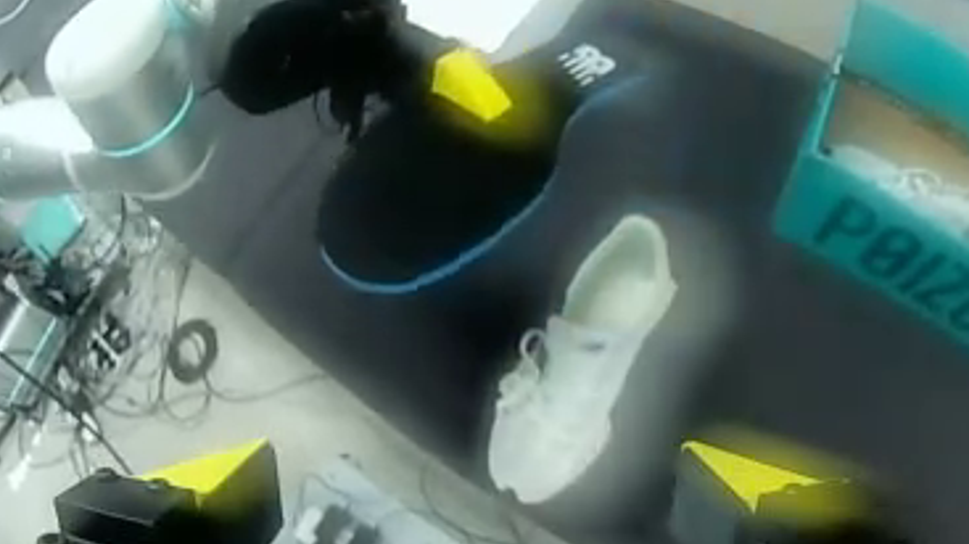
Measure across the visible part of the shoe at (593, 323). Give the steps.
Actual span ≈ 27.8 cm
Opposite edges: (517, 496), (641, 218)
Span in pixels = √((641 - 517)² + (496 - 218)²) = 304 px
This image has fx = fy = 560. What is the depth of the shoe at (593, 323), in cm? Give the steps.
Distance = focal length · actual span / span in pixels = 560 · 27.8 / 304 = 51.2 cm
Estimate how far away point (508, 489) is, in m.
0.480
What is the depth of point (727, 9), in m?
1.757
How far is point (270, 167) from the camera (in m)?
0.762
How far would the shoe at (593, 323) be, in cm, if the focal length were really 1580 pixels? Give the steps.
Distance = focal length · actual span / span in pixels = 1580 · 27.8 / 304 = 144.5 cm
